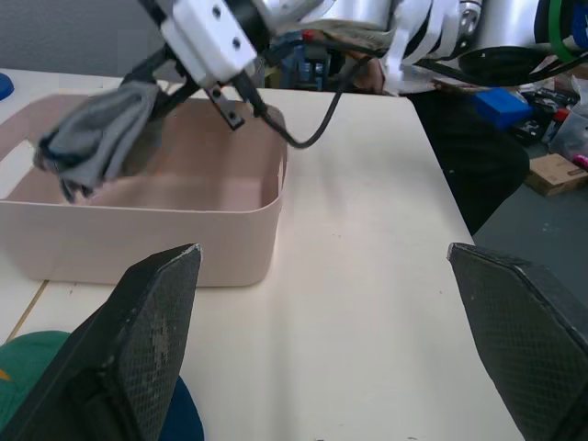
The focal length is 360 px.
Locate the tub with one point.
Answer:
(185, 235)

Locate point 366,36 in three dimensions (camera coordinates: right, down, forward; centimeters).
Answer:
(5.8, -14.8, 29.0)

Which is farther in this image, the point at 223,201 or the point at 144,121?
the point at 223,201

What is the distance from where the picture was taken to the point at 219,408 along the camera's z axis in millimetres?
246

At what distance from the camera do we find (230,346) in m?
0.28

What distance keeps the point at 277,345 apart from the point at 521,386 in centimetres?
22.9

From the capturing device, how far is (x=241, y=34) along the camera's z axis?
0.21 metres

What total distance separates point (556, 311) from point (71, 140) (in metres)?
0.27

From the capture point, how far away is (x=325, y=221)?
386 millimetres

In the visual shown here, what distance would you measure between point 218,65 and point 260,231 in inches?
4.51

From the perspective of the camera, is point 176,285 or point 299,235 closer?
point 176,285

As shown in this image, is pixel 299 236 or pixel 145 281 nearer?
pixel 145 281

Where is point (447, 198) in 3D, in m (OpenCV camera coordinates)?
(0.179, -0.024, 0.420)

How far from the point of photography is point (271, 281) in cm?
32.6

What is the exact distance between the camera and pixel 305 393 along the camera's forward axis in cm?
25.4

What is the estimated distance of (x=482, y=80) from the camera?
328 mm

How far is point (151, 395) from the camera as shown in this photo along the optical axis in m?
0.07

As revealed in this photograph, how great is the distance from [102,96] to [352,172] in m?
0.30
